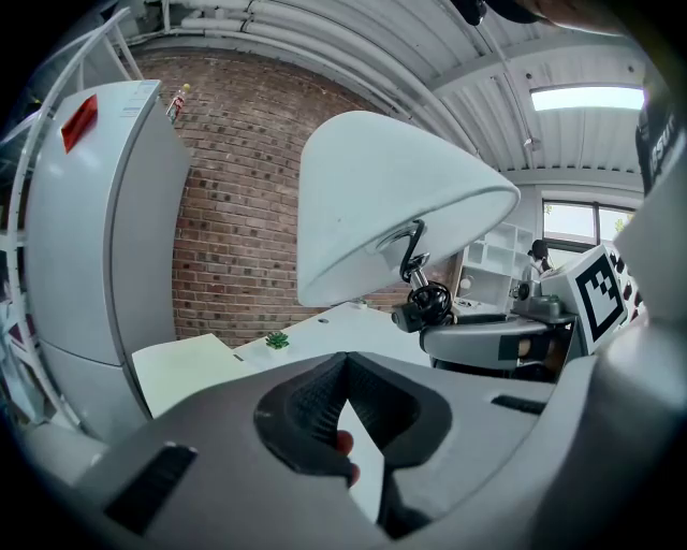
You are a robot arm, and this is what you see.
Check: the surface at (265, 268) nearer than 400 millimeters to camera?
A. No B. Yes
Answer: A.
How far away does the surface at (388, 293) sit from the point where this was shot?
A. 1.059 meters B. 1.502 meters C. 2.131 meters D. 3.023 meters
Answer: B.
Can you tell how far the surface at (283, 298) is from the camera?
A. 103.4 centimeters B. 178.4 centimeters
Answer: A.
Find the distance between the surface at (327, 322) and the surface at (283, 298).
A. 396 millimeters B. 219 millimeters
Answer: A.
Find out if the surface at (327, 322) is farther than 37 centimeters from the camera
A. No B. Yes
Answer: B.
